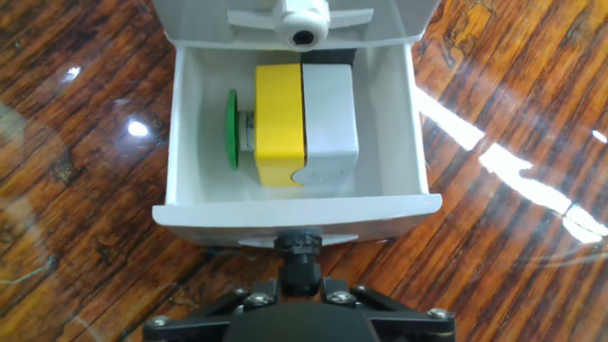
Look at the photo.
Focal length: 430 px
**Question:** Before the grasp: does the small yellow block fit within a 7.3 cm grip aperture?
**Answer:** Yes.

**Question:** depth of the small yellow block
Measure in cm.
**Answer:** 27.1 cm.

